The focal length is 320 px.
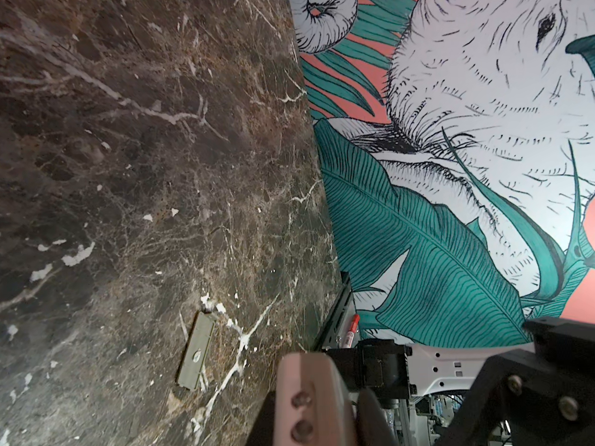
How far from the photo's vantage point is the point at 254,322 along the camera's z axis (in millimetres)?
371

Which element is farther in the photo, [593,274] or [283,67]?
[593,274]

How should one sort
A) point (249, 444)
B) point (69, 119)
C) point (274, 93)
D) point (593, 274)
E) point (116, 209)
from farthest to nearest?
point (593, 274), point (274, 93), point (116, 209), point (69, 119), point (249, 444)

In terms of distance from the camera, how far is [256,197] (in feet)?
1.370

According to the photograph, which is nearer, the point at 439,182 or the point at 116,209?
the point at 116,209

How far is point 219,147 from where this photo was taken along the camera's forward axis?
0.355 metres

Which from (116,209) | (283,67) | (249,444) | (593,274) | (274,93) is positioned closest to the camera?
(249,444)

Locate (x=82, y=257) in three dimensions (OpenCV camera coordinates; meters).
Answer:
(-0.130, 0.020, 0.204)

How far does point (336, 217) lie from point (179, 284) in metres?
0.552

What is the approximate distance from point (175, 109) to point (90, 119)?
8.8cm

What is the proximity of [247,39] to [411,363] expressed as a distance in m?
0.485

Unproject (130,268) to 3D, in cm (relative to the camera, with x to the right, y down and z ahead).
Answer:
(-11.6, 3.0, 23.3)

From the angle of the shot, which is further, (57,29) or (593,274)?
(593,274)

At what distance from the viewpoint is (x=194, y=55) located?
1.099ft

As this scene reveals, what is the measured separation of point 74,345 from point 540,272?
2.644 ft

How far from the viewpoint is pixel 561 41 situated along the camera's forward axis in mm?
570

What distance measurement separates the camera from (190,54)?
0.329 metres

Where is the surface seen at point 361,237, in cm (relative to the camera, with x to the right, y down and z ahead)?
(15.8, 3.4, 77.6)

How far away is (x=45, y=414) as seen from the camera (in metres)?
0.175

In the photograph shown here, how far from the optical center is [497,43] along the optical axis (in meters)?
0.606

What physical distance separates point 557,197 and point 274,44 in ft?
2.043

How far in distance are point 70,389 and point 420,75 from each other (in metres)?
0.725

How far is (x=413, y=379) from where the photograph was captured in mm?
433
